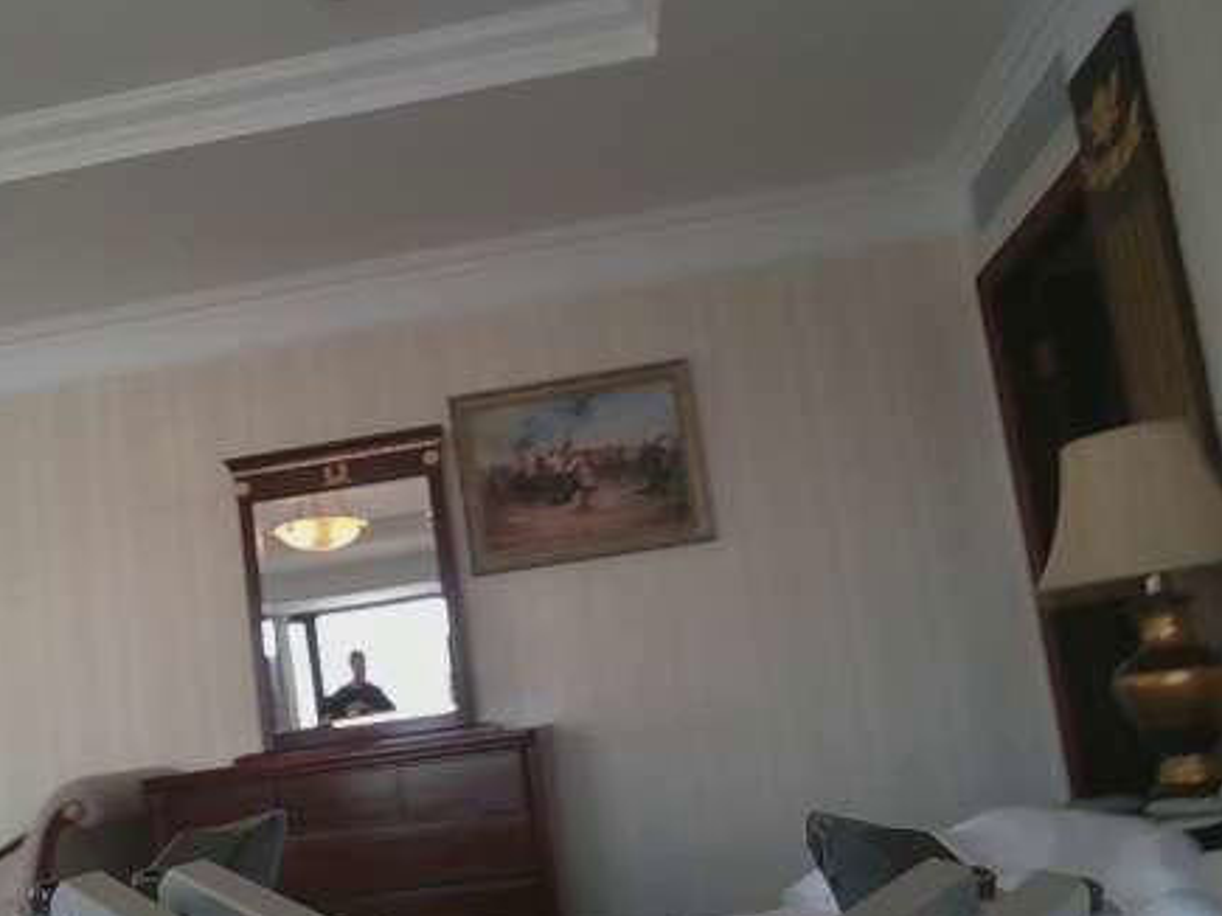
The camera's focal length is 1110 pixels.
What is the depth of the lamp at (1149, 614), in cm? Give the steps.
Physical span: about 58.9 cm
Edge pixels: (1133, 722), (1180, 422)
Span in pixels = sqrt((1180 - 1133)^2 + (722 - 422)^2) = 304 px
Depth = focal length * physical span / span in pixels = 1110 * 58.9 / 304 = 215.1 cm
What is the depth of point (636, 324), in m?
3.659
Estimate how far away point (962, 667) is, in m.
3.424
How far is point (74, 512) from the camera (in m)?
3.830
